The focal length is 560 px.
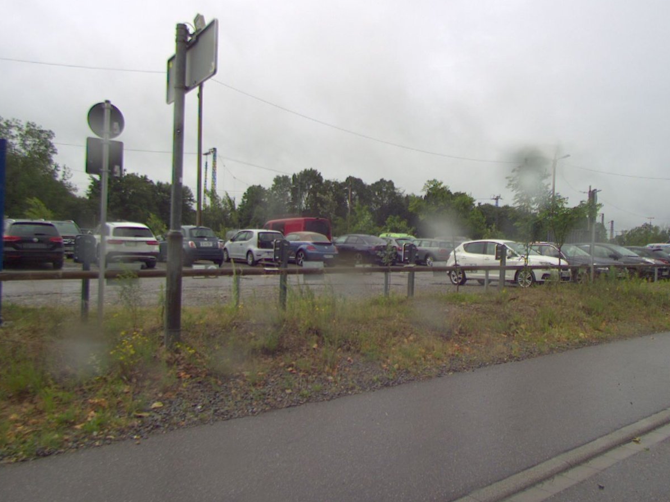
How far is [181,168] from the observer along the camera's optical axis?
5.97 m

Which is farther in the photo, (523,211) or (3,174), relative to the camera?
(523,211)

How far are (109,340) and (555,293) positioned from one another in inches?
320

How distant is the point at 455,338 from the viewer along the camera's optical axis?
7605 millimetres

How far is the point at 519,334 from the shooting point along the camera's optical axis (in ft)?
26.5

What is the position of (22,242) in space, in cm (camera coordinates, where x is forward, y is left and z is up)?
(1692, 915, 23)

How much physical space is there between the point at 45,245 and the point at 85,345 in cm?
1315

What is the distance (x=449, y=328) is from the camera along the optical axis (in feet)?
25.9

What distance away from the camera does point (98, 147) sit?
6.77m

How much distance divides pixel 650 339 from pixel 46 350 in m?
8.33

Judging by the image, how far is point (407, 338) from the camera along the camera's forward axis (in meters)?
7.37

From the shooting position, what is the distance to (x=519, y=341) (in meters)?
7.64

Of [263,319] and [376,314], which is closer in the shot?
[263,319]

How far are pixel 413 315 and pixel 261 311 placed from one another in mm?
2217

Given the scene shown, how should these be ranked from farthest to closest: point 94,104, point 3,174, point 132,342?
point 3,174, point 94,104, point 132,342

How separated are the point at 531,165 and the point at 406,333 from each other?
6.51 meters

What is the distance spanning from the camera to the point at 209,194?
25230mm

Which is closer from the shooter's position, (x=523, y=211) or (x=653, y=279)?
(x=523, y=211)

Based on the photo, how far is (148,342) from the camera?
5792mm

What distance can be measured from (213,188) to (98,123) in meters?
18.6

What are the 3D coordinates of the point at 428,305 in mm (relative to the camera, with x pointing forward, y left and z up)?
(8257, -1404, -786)

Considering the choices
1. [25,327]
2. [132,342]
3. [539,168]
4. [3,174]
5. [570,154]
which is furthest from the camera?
[570,154]

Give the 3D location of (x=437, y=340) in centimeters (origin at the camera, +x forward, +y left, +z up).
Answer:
(721, -134, -112)
